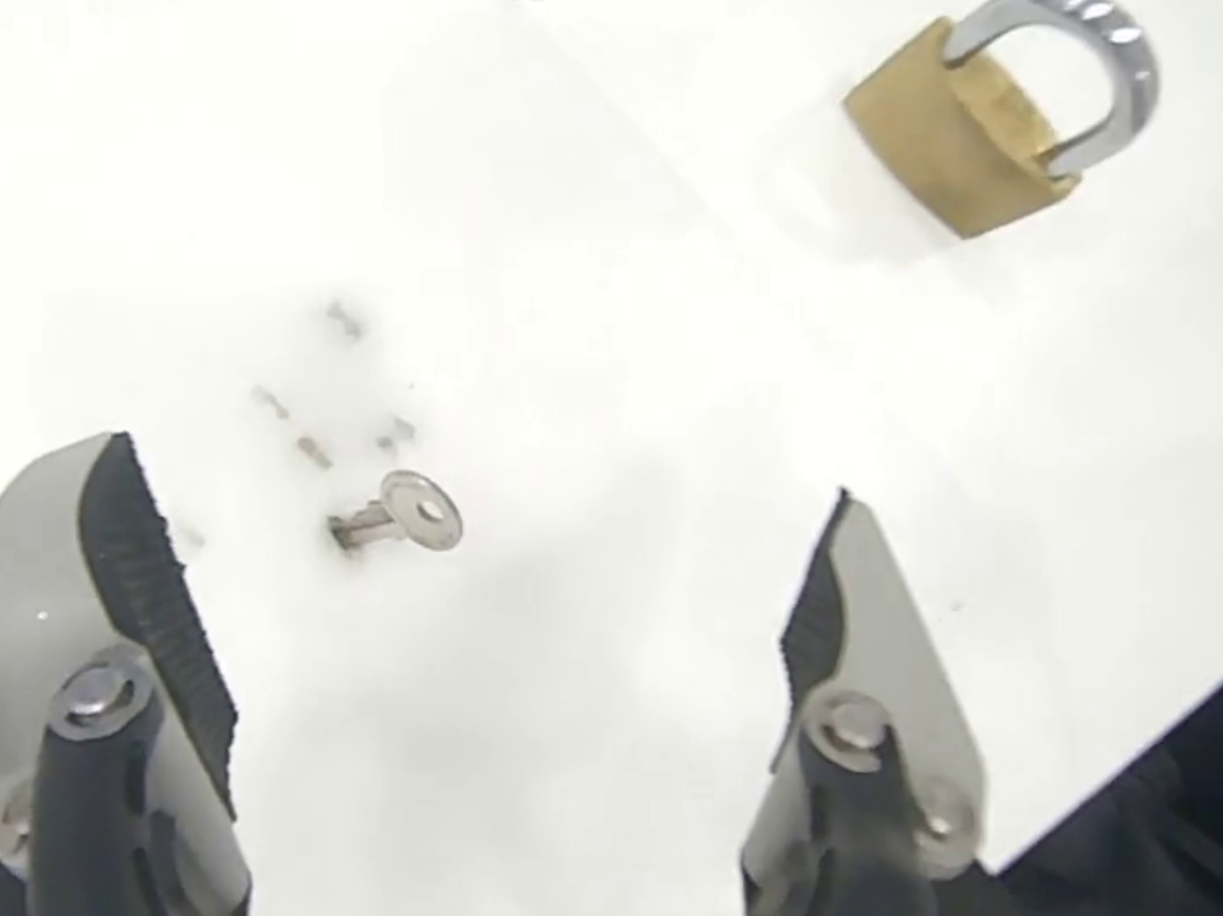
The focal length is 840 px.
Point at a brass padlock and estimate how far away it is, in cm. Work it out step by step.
Position in the image: (945, 116)
Edge pixels: (905, 187), (1120, 7)
Apparent span = sqrt((1120 - 905)**2 + (187 - 7)**2) = 280 px
Physical span ~ 5.7 cm
Depth = focal length * physical span / apparent span = 840 * 5.7 / 280 = 17.1 cm
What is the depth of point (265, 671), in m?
0.184
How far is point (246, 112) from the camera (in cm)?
17.9
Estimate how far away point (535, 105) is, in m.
0.186
